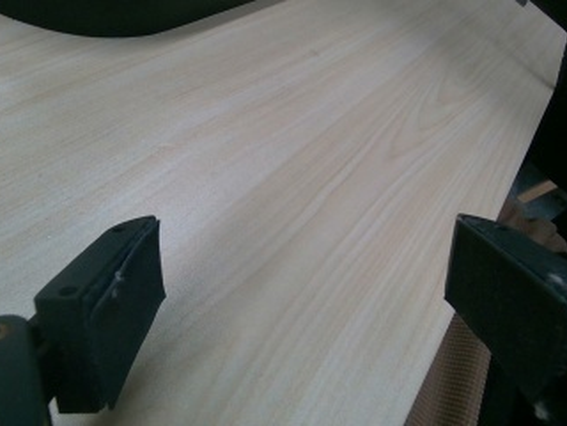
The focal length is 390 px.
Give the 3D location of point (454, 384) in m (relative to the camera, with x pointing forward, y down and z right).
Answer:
(0.228, 0.100, 0.100)

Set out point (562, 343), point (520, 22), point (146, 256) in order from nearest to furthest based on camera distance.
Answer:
point (562, 343), point (146, 256), point (520, 22)

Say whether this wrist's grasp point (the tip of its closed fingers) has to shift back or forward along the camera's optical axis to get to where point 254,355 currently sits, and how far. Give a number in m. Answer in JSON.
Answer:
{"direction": "forward", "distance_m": 0.025}

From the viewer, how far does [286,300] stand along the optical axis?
0.155m

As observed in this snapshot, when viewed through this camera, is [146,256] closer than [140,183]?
Yes

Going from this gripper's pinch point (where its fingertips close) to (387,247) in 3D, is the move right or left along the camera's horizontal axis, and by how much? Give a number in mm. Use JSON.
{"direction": "right", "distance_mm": 46}

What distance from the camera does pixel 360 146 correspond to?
0.713 ft

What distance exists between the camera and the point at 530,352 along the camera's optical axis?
0.072 metres

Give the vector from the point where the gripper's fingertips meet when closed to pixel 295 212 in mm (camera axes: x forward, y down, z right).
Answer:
(63, -8, 0)

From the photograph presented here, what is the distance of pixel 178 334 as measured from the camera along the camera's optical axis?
0.132 metres

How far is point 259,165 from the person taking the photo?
0.181 meters

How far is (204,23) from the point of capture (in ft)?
0.697

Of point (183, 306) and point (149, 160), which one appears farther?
point (149, 160)

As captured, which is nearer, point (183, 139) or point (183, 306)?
point (183, 306)

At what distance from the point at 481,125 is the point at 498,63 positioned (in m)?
0.111

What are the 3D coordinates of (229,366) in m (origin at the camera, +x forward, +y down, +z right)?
(0.134, 0.054, -0.019)

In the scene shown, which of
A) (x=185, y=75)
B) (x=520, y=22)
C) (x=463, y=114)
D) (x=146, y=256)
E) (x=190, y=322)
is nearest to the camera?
(x=146, y=256)

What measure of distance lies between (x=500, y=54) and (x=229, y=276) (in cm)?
35.6

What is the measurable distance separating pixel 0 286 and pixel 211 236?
0.072 metres

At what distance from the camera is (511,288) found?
0.249 feet

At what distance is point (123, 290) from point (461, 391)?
0.222 m

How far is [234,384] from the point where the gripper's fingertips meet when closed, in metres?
0.059

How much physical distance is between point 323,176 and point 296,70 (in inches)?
2.92

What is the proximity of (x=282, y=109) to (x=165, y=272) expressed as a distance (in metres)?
0.110

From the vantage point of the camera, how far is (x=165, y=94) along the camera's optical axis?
0.178 meters

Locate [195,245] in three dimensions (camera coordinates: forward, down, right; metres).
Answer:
(0.149, 0.013, -0.034)

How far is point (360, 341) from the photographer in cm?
16.0
